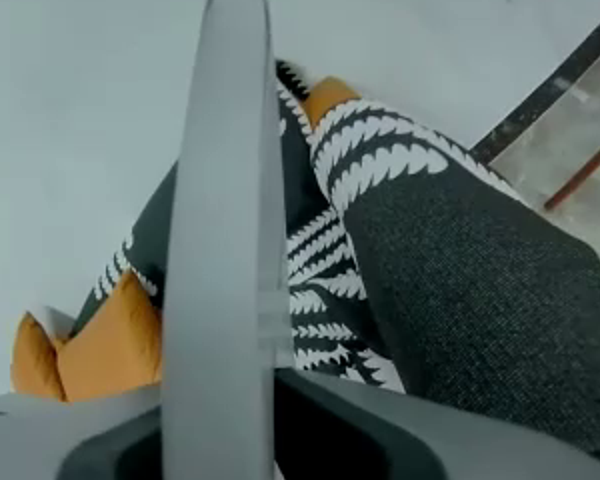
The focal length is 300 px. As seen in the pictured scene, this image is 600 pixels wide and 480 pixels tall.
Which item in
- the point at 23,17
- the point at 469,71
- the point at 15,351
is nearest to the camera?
the point at 23,17

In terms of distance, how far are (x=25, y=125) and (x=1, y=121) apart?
0.066 meters

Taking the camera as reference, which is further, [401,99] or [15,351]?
[15,351]

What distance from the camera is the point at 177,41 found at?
0.450 metres

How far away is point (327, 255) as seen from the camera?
0.531m

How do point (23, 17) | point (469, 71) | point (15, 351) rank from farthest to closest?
point (15, 351) → point (469, 71) → point (23, 17)

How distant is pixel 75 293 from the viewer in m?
0.828

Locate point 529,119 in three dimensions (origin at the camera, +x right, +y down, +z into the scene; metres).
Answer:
(0.632, -0.319, 0.702)

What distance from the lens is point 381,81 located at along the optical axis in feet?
1.871

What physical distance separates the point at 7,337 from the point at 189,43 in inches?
56.46

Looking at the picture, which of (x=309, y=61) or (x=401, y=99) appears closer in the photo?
(x=309, y=61)

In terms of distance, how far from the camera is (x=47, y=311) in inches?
34.68

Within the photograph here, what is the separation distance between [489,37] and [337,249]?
0.575 metres

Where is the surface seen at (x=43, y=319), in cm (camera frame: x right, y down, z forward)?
(-97.8, 31.9, 91.0)

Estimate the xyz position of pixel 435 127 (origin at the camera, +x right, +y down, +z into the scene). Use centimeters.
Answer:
(31.9, -26.0, 66.1)

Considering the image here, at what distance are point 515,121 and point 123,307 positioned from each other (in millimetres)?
1084

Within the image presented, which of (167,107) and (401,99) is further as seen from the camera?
(401,99)

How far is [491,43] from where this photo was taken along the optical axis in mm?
546

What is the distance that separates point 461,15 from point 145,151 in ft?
2.360

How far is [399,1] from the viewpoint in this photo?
47.0 cm

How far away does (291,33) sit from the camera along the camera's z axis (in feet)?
1.578

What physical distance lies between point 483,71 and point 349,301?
0.610m

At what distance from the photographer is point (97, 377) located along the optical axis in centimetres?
64.9
